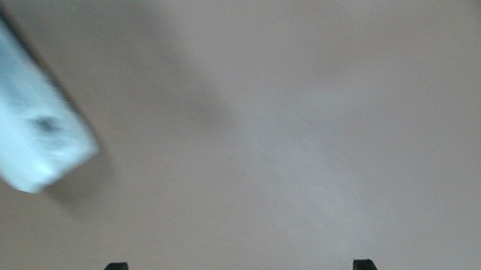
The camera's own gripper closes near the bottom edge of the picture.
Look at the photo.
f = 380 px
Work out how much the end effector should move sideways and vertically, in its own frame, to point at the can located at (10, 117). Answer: 18.9 cm left; 5.3 cm up
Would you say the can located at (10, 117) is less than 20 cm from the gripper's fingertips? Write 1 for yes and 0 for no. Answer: 0
